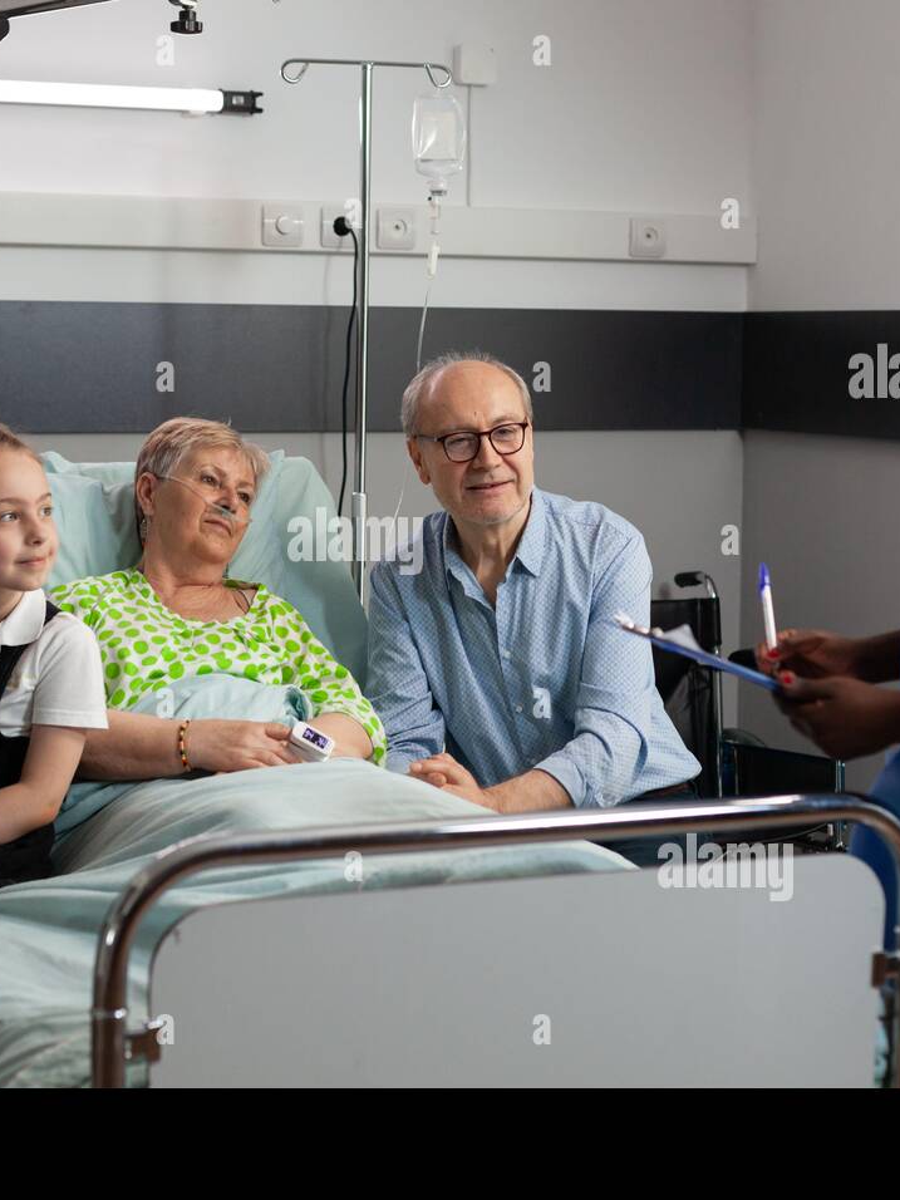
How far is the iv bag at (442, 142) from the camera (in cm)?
380.1
